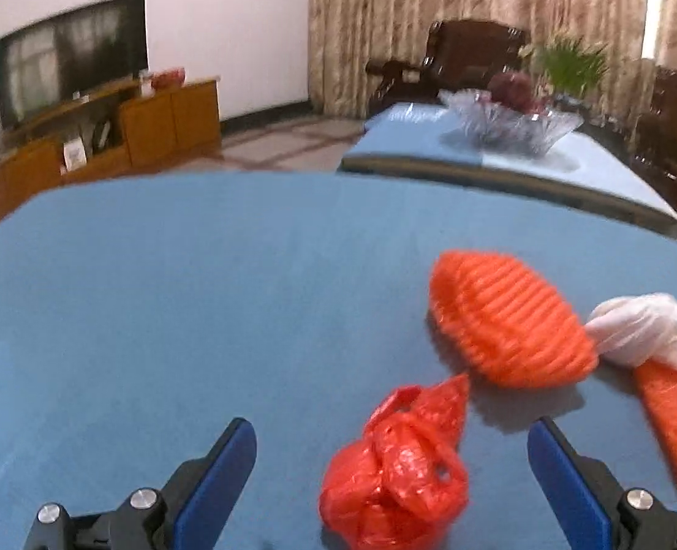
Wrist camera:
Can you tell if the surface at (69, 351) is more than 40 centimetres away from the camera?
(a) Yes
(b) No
(b) No
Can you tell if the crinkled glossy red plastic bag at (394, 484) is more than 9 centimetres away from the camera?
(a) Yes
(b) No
(a) Yes
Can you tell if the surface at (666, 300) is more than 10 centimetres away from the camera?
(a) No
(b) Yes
(b) Yes
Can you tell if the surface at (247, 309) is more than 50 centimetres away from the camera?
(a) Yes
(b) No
(b) No
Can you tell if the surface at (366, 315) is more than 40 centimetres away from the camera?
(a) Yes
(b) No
(b) No
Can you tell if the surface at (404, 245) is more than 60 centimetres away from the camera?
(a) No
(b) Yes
(a) No
